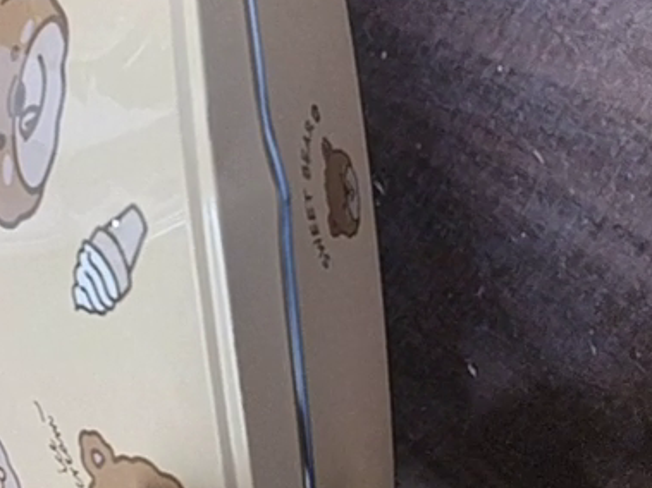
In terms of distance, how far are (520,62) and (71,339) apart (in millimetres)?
104

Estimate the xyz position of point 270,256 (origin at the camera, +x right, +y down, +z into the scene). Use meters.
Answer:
(-0.009, 0.002, 0.090)

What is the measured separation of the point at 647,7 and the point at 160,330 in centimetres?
11.1

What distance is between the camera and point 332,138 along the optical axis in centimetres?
11.3

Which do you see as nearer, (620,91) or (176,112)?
(176,112)

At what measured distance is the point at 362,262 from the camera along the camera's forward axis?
0.390 feet

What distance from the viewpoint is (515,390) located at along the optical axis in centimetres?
11.5

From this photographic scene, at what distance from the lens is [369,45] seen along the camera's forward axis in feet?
0.426

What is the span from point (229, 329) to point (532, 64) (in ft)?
0.267

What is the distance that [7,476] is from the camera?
4.37 inches

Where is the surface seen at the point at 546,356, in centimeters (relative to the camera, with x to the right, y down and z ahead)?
(4.5, 2.3, 11.2)

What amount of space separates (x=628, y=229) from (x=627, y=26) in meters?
0.041

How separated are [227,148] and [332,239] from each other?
1.28 inches

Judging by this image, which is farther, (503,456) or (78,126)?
(503,456)

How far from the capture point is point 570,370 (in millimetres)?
110

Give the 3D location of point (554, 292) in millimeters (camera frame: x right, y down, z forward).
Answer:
(46, 10, 111)

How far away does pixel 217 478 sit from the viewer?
8.2cm

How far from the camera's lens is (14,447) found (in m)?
0.108

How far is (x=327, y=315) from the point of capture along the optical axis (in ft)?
0.341

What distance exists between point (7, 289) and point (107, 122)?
44mm
